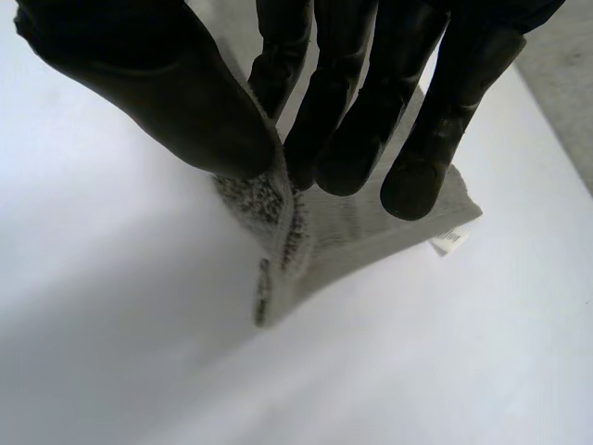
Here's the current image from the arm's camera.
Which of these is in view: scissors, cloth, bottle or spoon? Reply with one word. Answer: Cloth
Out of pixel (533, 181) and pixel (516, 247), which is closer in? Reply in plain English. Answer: It's pixel (516, 247).
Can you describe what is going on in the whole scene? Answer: Black gripper fingers reach in from the top of the view and are at a greyish cloth. The cloth is partly folded, with a small tag at its edge, and it lies over a smooth white surface. A grey area shows in the upper right corner.
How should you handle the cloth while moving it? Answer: Keep a gentle but firm pinch on the fabric and lift it slowly so it doesn't slip.
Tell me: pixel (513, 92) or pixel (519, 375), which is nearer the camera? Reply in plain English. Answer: The nearer one is pixel (519, 375).
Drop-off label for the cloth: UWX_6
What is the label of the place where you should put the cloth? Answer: It is UWX_6
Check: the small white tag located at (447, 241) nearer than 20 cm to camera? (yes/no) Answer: No.
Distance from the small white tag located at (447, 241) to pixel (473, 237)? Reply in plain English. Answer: It's about 4.2 cm.
